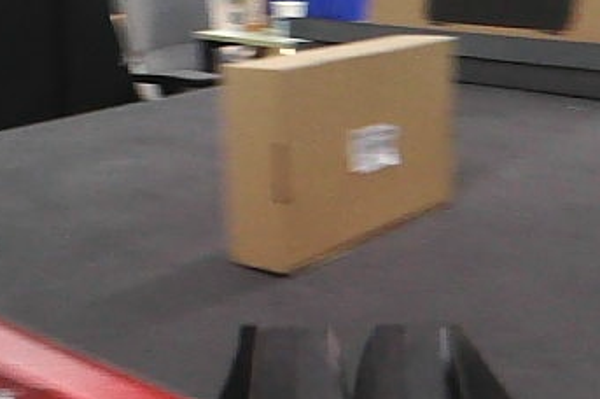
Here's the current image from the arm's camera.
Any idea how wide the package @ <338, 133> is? Close to 5.9 inches.
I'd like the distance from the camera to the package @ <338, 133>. It's roughly 24.3 inches from the lens.
